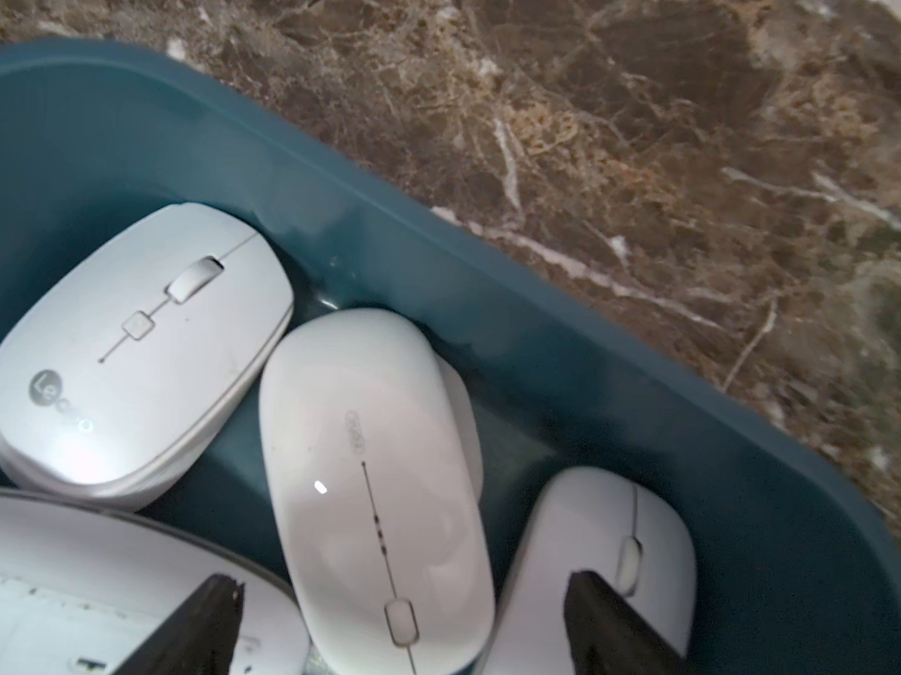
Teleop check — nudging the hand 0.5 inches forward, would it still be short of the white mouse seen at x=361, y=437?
yep
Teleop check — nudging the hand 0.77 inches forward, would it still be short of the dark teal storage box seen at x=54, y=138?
yep
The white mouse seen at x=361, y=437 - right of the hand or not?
nope
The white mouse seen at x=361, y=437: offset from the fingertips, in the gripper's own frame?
10 millimeters to the left, 20 millimeters up and 30 millimeters forward
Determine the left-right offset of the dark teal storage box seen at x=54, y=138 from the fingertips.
83 millimeters to the left
